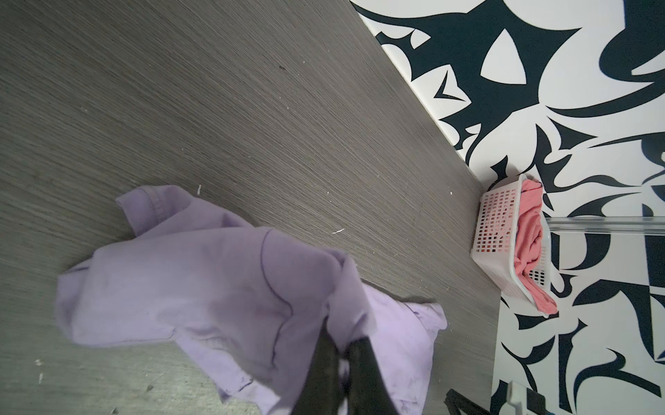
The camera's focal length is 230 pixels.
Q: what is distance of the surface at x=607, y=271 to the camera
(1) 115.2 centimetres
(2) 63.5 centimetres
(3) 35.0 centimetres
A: 2
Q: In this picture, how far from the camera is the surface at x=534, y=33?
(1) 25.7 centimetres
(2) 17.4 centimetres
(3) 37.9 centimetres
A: 3
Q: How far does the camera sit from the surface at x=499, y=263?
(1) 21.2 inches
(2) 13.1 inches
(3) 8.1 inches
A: 1
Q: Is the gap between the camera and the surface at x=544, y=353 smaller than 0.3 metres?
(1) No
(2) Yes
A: 1
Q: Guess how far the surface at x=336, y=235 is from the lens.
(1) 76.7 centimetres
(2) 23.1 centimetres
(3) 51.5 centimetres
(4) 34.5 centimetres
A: 4
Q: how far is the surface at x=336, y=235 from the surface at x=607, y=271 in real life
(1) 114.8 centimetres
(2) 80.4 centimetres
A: 2
